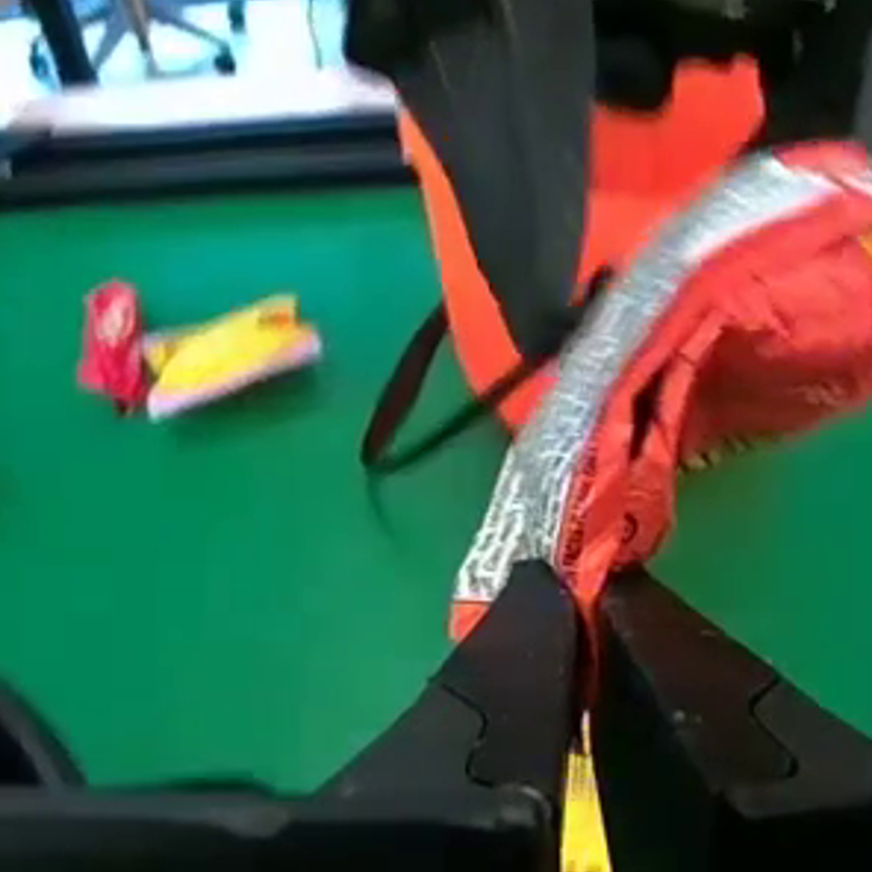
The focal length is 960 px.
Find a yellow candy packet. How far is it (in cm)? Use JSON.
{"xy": [216, 357], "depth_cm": 42.5}
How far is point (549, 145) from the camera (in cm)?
12.0
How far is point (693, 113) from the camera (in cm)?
28.6
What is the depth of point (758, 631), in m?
0.33
